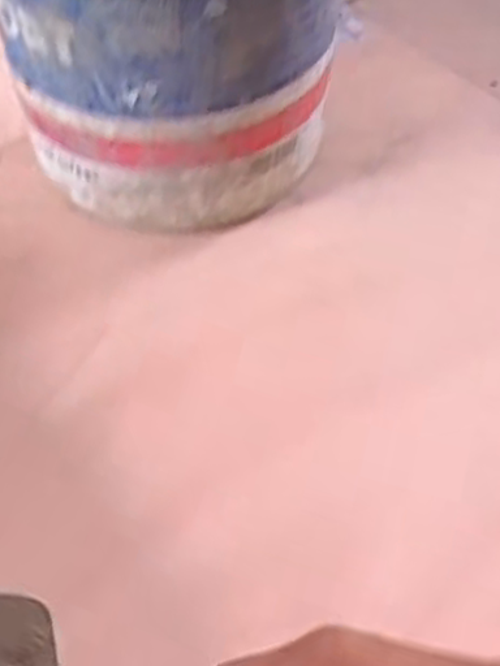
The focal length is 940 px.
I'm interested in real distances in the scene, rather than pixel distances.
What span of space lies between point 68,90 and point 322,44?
195mm

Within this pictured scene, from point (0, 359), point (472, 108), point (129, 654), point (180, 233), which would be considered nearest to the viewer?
point (129, 654)

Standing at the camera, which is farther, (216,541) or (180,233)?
(180,233)

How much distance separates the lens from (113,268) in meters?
0.727

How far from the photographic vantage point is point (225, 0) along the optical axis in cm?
59.4

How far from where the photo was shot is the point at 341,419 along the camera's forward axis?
645mm

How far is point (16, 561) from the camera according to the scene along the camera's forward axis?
57.7cm

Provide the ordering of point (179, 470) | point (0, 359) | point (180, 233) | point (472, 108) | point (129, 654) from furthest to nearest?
point (472, 108) > point (180, 233) > point (0, 359) > point (179, 470) > point (129, 654)

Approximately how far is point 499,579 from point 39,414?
31.0cm

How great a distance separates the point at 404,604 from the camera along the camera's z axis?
0.577 meters

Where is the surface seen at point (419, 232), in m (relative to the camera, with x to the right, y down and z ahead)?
(0.138, -0.084, 0.771)

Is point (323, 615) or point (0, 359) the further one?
point (0, 359)

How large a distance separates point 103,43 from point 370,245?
0.875ft

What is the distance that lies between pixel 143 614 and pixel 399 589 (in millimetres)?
153

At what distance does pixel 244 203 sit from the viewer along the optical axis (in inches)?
30.02

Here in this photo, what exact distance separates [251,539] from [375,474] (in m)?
0.093

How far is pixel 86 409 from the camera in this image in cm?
64.2

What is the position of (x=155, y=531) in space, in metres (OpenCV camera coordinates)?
(-0.059, 0.120, 0.588)

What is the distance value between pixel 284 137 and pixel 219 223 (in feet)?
0.298

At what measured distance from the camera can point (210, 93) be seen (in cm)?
65.7

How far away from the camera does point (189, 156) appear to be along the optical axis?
27.36 inches

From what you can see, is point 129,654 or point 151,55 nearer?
point 129,654

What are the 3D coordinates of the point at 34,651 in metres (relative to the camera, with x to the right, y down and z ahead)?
(-0.086, 0.125, 0.380)
